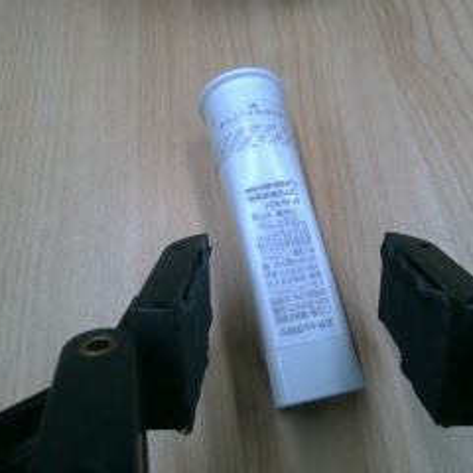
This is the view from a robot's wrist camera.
Guess how far the white tube located at (276, 227) is from the lens. Answer in a sentence. The distance from the camera to the white tube located at (276, 227) is 103 millimeters.
With the gripper opened to 40 millimeters, will the white tube located at (276, 227) fit between the fingers? Yes
